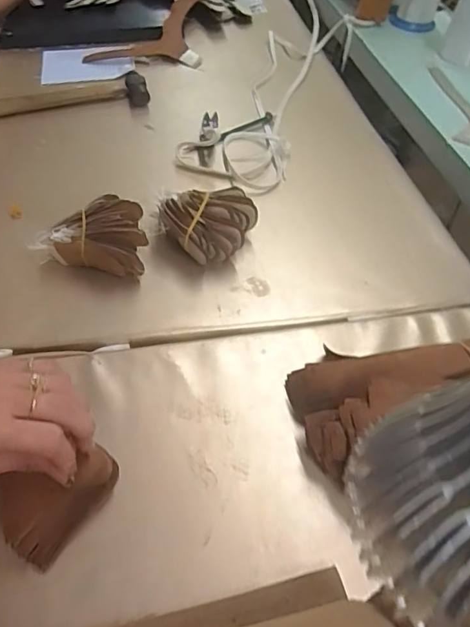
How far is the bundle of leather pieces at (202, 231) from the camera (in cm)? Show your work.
Endpoints: (158, 220), (257, 220)
Real size ≈ 10.1 cm
Size in pixels = 257 - 158 = 99 px
Focal length ≈ 500 px
Distance = focal length · real size / size in pixels = 500 · 10.1 / 99 = 51.0 cm
